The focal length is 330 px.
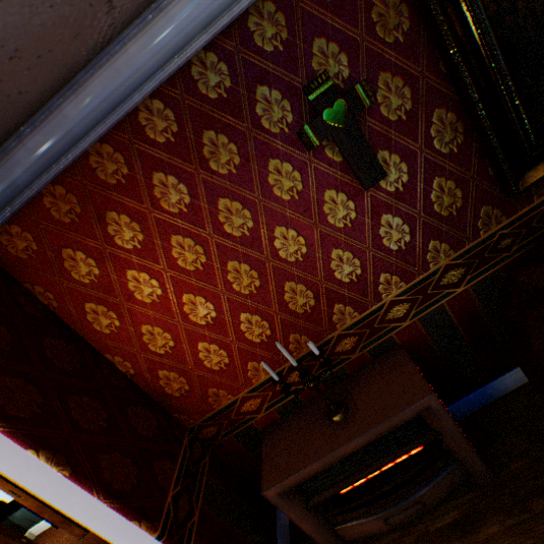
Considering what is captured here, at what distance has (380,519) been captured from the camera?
2060 millimetres

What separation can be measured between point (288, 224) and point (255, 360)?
3.19ft

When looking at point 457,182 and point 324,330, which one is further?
point 324,330

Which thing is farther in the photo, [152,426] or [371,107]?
[152,426]

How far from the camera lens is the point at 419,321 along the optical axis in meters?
2.16

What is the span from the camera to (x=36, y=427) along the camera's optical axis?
1614 mm

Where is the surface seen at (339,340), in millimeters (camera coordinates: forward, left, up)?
(2200, -467, -468)

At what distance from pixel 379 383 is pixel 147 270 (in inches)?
63.4

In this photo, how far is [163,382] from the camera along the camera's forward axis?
2.30 m

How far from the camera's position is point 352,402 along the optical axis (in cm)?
207

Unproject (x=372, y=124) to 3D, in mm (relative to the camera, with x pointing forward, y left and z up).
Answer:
(1743, -552, 799)

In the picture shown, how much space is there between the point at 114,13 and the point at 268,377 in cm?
211

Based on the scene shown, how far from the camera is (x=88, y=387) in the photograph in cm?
197

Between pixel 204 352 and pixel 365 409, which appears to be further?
pixel 204 352

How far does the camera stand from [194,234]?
1946 mm

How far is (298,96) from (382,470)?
2.40 meters

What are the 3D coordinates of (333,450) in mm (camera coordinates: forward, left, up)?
(1874, -362, -1047)

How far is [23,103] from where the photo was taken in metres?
1.49

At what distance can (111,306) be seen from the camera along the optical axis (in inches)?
82.7

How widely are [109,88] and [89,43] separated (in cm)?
22

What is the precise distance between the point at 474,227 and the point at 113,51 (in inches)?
84.0
